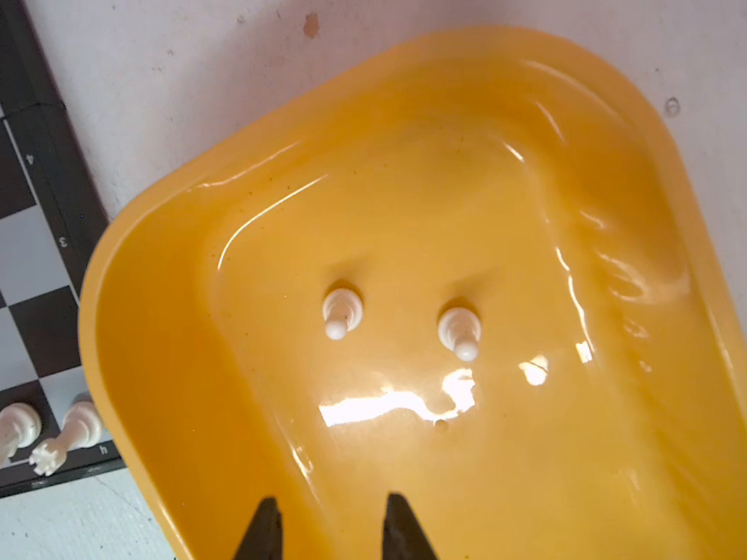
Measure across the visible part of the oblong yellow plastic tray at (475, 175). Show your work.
Real span ≈ 16.1 cm
Opposite edges: (158, 520), (737, 321)
Span in the image = sqrt((737 - 158)^2 + (520 - 321)^2) = 612 px
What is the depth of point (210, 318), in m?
0.19
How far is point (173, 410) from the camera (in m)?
0.16
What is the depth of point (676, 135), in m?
0.16
